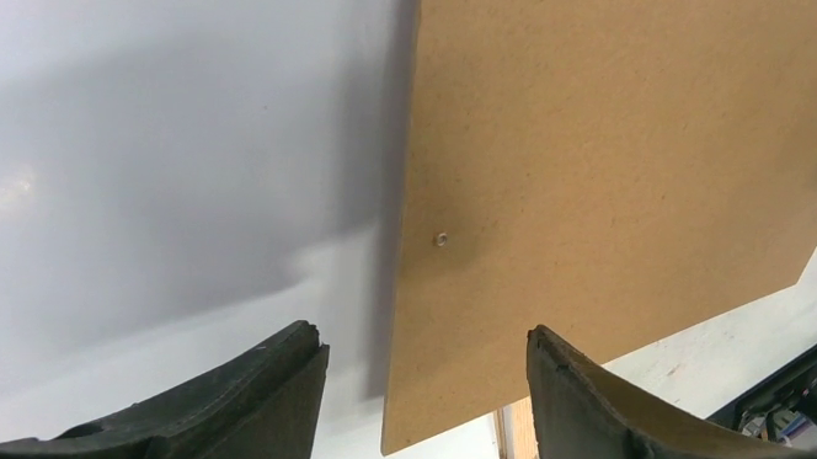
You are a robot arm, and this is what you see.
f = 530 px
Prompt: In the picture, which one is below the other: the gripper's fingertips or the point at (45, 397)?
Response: The point at (45, 397).

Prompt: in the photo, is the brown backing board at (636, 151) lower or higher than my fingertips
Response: Higher.

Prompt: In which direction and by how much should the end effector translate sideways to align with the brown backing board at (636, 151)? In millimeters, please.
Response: Right: 77 mm.

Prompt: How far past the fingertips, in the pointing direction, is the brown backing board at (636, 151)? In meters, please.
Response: 0.078 m.

